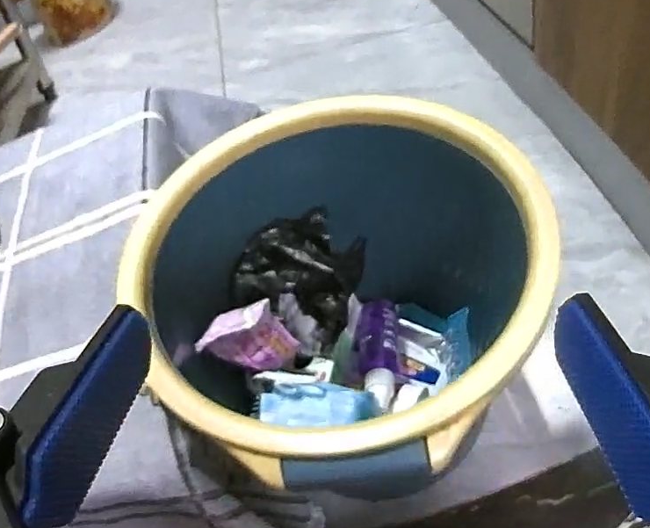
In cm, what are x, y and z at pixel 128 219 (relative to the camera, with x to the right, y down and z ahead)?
(-14.8, -3.0, 38.9)

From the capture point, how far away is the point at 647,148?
450 mm

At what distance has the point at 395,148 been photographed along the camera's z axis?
1.235ft

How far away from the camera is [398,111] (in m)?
0.358

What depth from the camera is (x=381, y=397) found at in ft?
1.250

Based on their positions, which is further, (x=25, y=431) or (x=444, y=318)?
(x=444, y=318)

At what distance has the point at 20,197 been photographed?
1.449 ft

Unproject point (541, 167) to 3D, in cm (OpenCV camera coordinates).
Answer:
(27.8, -11.8, 64.7)

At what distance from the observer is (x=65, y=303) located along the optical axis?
0.350 metres

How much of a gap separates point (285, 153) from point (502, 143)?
0.158m

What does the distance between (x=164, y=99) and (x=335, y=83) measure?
415 mm

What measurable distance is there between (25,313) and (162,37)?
3.123 ft

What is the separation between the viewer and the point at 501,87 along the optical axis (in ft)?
2.507

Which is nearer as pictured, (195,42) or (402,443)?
(402,443)

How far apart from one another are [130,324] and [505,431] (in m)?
0.428

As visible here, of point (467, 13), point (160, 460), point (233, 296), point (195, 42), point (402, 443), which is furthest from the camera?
point (195, 42)

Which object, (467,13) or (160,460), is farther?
(467,13)

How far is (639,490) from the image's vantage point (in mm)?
74

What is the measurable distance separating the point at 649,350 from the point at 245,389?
0.384 metres

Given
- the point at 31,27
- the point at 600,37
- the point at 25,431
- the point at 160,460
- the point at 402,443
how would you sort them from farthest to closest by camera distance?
the point at 31,27, the point at 600,37, the point at 160,460, the point at 402,443, the point at 25,431

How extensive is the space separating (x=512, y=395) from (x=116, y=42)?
3.807 ft

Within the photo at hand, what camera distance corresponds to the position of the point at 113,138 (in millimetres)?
463

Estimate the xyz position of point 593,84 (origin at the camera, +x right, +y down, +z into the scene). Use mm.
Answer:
(292, -185, 509)
